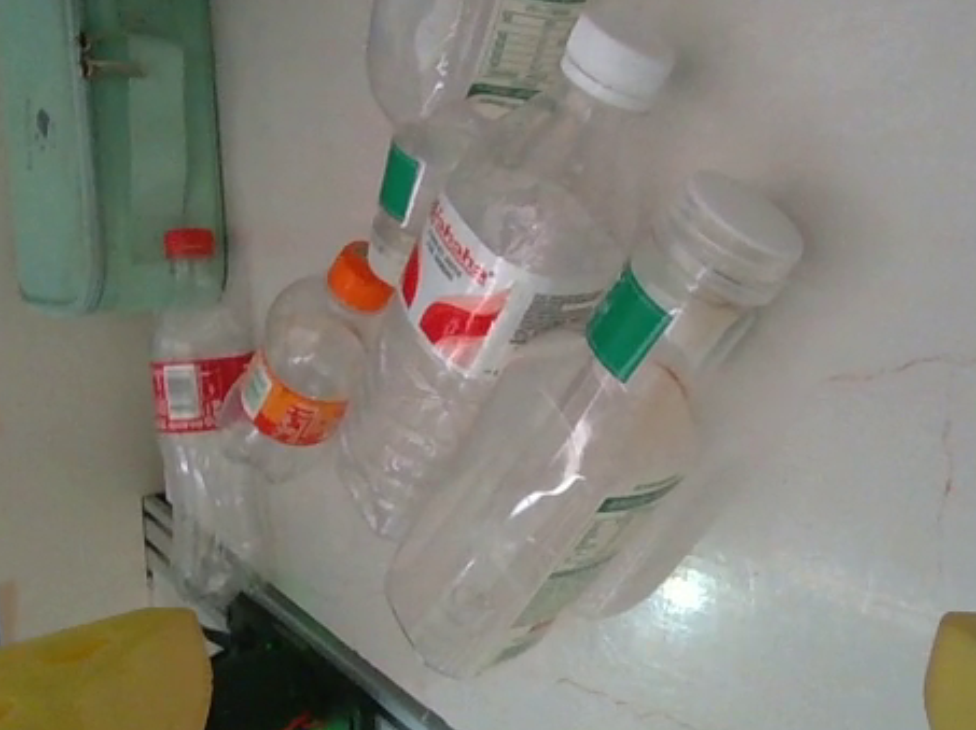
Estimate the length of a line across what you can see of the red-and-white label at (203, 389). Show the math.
Actual span ≈ 4.4 cm
Edges: (200, 360), (208, 431)
Apparent span = √((208 - 200)² + (431 - 360)²) = 71 px
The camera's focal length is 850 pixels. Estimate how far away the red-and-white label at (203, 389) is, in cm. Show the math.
Distance = focal length × actual span / apparent span = 850 × 4.4 / 71 = 52.7 cm
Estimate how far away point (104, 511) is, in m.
0.765
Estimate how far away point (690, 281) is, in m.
0.234
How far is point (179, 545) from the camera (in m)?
0.552
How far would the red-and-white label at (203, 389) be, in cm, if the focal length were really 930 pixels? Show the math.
Distance = focal length × actual span / apparent span = 930 × 4.4 / 71 = 57.6 cm
